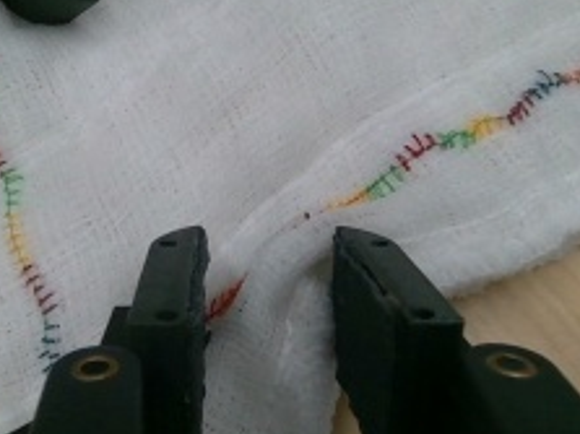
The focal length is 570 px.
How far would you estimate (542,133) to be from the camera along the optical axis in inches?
4.59

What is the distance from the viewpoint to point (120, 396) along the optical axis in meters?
0.06

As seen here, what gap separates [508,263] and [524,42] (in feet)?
0.18

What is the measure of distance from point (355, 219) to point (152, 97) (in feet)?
0.16

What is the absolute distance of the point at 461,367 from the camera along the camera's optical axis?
70mm

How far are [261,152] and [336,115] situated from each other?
1.8cm

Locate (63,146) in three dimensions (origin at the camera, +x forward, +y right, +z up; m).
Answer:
(0.105, -0.043, 0.014)

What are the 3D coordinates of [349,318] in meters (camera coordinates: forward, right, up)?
(0.085, 0.009, -0.015)

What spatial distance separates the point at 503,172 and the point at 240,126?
4.9 cm

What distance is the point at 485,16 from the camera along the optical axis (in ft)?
0.45

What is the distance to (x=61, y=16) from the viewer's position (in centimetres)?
12.0

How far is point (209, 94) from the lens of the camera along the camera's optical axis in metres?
0.11

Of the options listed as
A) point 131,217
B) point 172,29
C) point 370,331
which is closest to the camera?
point 370,331

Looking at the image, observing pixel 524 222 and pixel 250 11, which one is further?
pixel 250 11

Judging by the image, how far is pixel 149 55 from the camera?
120mm

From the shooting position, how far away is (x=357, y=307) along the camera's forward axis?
0.08 metres

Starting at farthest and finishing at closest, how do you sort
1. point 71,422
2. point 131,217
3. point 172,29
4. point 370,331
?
point 172,29, point 131,217, point 370,331, point 71,422

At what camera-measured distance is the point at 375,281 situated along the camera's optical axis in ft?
0.26

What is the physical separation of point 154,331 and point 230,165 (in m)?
0.04

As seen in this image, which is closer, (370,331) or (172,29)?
(370,331)

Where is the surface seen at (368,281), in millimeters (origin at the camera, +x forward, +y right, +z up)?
(80, 10, -9)

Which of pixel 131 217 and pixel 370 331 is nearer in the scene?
pixel 370 331
